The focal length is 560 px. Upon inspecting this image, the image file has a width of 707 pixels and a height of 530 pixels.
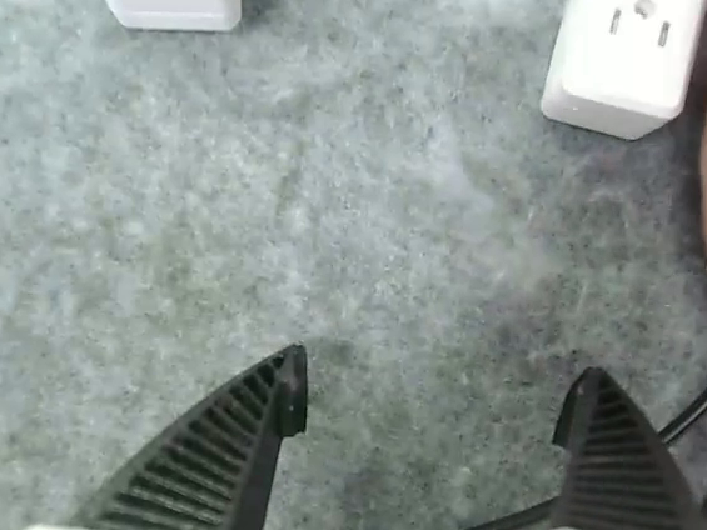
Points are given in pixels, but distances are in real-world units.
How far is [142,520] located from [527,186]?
0.115 metres

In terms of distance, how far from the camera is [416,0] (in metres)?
0.146

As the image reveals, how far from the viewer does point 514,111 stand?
14.8cm

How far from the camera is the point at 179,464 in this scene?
0.091 m

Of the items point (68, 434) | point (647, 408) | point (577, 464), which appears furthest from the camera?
point (647, 408)

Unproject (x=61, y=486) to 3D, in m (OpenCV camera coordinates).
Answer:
(-0.063, 0.048, 0.122)

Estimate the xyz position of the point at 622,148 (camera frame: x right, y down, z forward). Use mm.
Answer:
(72, -31, 152)

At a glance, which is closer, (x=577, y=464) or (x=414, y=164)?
(x=577, y=464)

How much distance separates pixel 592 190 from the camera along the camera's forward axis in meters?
0.149

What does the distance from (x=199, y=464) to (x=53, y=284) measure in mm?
61

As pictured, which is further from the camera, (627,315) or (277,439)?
(627,315)

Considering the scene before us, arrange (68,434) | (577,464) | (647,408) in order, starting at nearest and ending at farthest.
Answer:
(577,464) → (68,434) → (647,408)

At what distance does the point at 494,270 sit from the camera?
0.468 ft

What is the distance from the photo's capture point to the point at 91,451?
12.4 cm

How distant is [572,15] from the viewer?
0.143 m

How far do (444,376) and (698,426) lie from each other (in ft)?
0.231

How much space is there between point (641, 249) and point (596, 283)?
0.64 inches

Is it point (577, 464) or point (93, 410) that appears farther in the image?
point (93, 410)

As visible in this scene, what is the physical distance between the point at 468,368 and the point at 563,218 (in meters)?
0.047

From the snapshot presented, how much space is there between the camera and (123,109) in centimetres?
13.2

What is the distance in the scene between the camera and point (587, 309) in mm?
146

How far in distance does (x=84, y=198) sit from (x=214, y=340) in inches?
1.72

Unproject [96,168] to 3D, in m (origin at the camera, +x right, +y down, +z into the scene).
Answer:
(-0.059, -0.022, 0.130)
